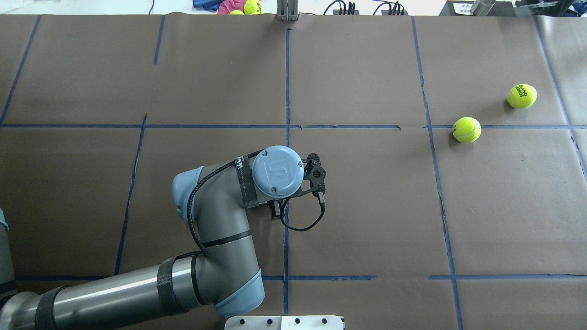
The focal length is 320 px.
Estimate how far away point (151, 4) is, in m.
1.194
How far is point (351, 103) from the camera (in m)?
0.928
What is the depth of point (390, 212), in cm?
81.8
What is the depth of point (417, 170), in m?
0.853
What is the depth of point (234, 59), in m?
0.976
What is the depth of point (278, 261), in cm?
76.8
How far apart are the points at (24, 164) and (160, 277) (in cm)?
68.1
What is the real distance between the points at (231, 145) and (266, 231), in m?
0.256
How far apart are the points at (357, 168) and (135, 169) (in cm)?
58.8
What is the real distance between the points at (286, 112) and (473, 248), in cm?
59.6
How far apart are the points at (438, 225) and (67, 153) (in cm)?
98.7
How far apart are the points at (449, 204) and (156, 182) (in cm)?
75.9
